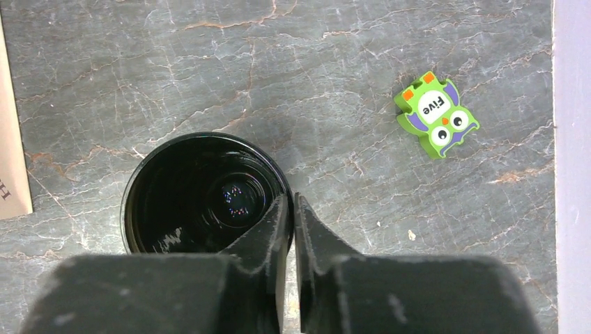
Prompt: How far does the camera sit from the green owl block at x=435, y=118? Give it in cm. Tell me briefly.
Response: The depth of the green owl block at x=435, y=118 is 26.6cm.

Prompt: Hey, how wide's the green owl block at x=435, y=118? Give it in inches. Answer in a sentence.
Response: A gripper closing on the green owl block at x=435, y=118 needs an opening of about 2.7in.

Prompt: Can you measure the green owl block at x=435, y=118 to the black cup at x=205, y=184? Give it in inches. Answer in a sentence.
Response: A string stretched from the green owl block at x=435, y=118 to the black cup at x=205, y=184 would measure 8.0in.

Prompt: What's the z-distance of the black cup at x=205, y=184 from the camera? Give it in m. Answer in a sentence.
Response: From where the picture was taken, the black cup at x=205, y=184 is about 0.219m away.

